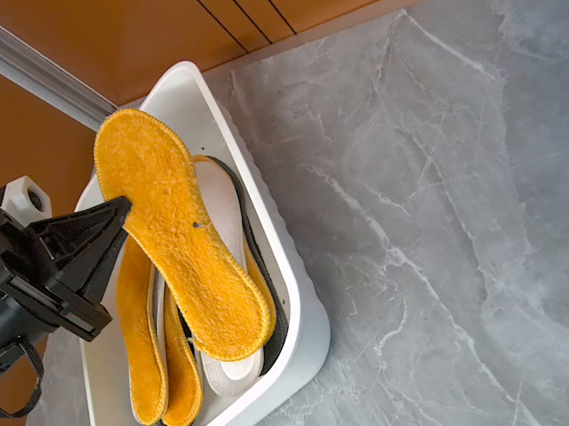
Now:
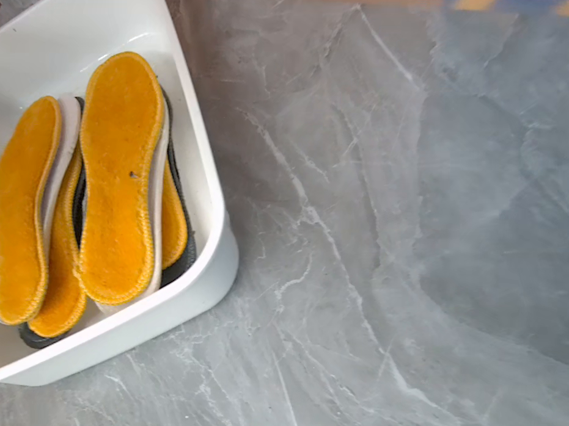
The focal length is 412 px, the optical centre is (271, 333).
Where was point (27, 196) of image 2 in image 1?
[141, 308]
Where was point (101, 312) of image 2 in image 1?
[217, 396]
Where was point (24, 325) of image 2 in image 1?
[159, 422]
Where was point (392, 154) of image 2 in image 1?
[477, 162]
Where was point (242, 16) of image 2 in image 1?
[290, 70]
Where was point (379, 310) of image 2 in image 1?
[497, 350]
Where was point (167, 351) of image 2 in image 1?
[281, 425]
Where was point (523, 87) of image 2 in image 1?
out of view
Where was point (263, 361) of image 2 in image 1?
out of view
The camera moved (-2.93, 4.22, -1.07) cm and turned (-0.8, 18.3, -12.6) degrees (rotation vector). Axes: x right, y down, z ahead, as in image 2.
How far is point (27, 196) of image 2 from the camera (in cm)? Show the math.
In image 1: (141, 308)
Lens distortion: small, but non-square pixels can throw off triangulation
Estimated depth ≈ 36.0 cm
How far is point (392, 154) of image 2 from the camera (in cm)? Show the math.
In image 1: (477, 162)
Lens distortion: small, but non-square pixels can throw off triangulation
Estimated depth ≈ 32.6 cm
